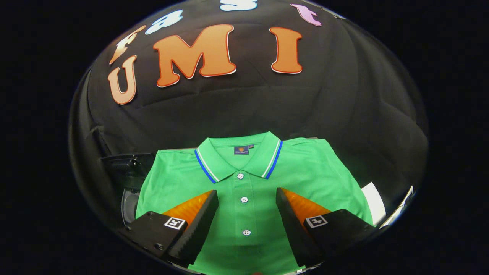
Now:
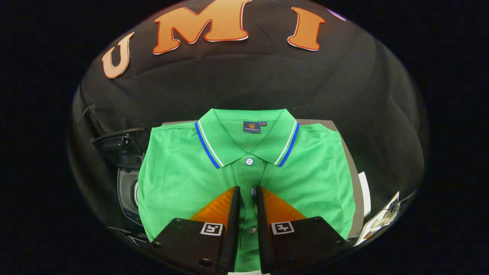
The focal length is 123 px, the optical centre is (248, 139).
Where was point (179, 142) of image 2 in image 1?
[180, 162]
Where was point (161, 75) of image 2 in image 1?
[164, 107]
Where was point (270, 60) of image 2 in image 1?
[259, 90]
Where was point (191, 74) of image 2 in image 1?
[191, 107]
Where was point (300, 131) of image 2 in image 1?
[283, 147]
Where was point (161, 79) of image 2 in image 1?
[165, 111]
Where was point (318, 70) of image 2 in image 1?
[305, 92]
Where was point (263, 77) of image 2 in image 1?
[256, 108]
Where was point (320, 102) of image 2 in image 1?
[314, 124]
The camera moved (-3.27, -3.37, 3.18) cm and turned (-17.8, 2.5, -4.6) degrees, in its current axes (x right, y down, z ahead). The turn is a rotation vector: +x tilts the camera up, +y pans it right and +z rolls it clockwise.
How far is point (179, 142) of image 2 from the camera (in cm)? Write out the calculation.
In image 1: (180, 162)
Lens distortion: too large to triangulate
Depth by eye ≈ 19.3 cm
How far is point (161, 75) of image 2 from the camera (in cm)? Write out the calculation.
In image 1: (164, 107)
Lens distortion: too large to triangulate
Depth by eye ≈ 38.2 cm
